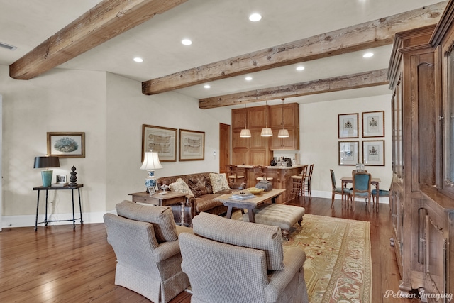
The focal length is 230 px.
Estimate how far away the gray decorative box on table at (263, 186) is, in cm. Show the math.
Endpoints: (255, 186), (272, 186)
Physical size ≈ 33.8 cm
Size in the image = 272 − 255 = 17 px
Depth = focal length × physical size / size in the image = 230 × 33.8 / 17 = 457.3 cm
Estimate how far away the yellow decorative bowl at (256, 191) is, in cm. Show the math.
Endpoints: (247, 188), (263, 191)
Physical size ≈ 30.1 cm
Size in the image = √((263 − 247)² + (191 − 188)²) = 16 px
Depth = focal length × physical size / size in the image = 230 × 30.1 / 16 = 432.7 cm
